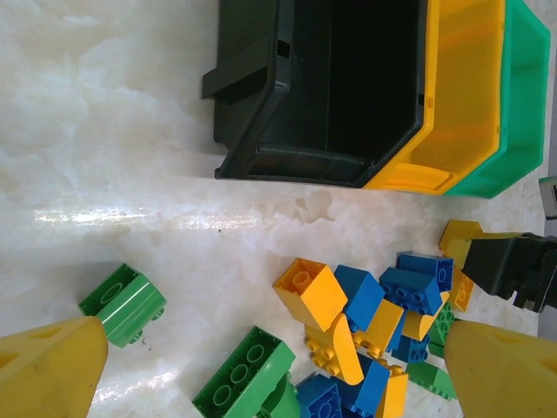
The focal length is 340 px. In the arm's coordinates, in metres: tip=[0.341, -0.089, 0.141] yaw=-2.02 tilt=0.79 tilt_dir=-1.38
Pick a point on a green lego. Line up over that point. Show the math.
Green lego: at (126, 300)
Spot straight below the gripper: (151, 277)
Error right in the image ≈ -0.012 m
Error up in the image ≈ -0.009 m
Image right, in the arm's axes = (cos(yaw), sin(yaw)) = (cos(-2.02), sin(-2.02)) = (-0.434, -0.901)
Image up, in the arm's axes = (-sin(yaw), cos(yaw)) = (0.901, -0.434)
Move = error right * image right + error up * image up = -0.012 * (-0.434, -0.901) + (-0.009) * (0.901, -0.434) = (-0.003, 0.015) m
New position = tip + move = (0.341, -0.089) + (-0.003, 0.015) = (0.338, -0.074) m
Length of the move = sqrt((-0.003)^2 + 0.015^2) = 0.015 m
Lined up to begin with (within 0.02 m)? 0.015 < 0.02, so yes
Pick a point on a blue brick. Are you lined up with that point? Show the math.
Blue brick: at (360, 286)
Spot straight below the gripper: (151, 277)
Error right in the image ≈ 0.159 m
Error up in the image ≈ -0.026 m
Image right, in the arm's axes = (cos(yaw), sin(yaw)) = (cos(-2.02), sin(-2.02)) = (-0.434, -0.901)
Image up, in the arm's axes = (-sin(yaw), cos(yaw)) = (0.901, -0.434)
Move = error right * image right + error up * image up = 0.159 * (-0.434, -0.901) + (-0.026) * (0.901, -0.434) = (-0.092, -0.132) m
New position = tip + move = (0.341, -0.089) + (-0.092, -0.132) = (0.249, -0.221) m
Length of the move = sqrt((-0.092)^2 + (-0.132)^2) = 0.161 m
Lined up (within 0.02 m)? 0.161 >= 0.02, so no
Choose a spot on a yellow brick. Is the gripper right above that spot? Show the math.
Yellow brick: at (308, 287)
Spot straight below the gripper: (151, 277)
Error right in the image ≈ 0.104 m
Error up in the image ≈ -0.019 m
Image right, in the arm's axes = (cos(yaw), sin(yaw)) = (cos(-2.02), sin(-2.02)) = (-0.434, -0.901)
Image up, in the arm's axes = (-sin(yaw), cos(yaw)) = (0.901, -0.434)
Move = error right * image right + error up * image up = 0.104 * (-0.434, -0.901) + (-0.019) * (0.901, -0.434) = (-0.062, -0.085) m
New position = tip + move = (0.341, -0.089) + (-0.062, -0.085) = (0.279, -0.174) m
Length of the move = sqrt((-0.062)^2 + (-0.085)^2) = 0.105 m
Lined up (within 0.02 m)? 0.105 >= 0.02, so no
